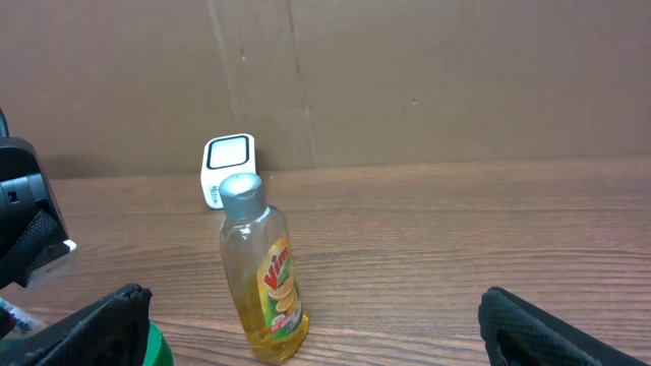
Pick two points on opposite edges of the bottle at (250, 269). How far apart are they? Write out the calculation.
Real size: about 5.2 cm
Edge pixels: (226, 275), (293, 260)
Apparent size = sqrt((293 - 226)^2 + (275 - 260)^2) = 69 px
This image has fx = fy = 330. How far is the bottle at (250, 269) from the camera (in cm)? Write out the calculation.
Distance from the camera = focal length * real size / apparent size = 330 * 5.2 / 69 = 24.9 cm
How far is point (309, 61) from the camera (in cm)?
57.1
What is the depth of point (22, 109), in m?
0.759
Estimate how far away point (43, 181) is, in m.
0.190
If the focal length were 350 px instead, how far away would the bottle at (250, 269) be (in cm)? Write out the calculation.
Distance from the camera = focal length * real size / apparent size = 350 * 5.2 / 69 = 26.4 cm
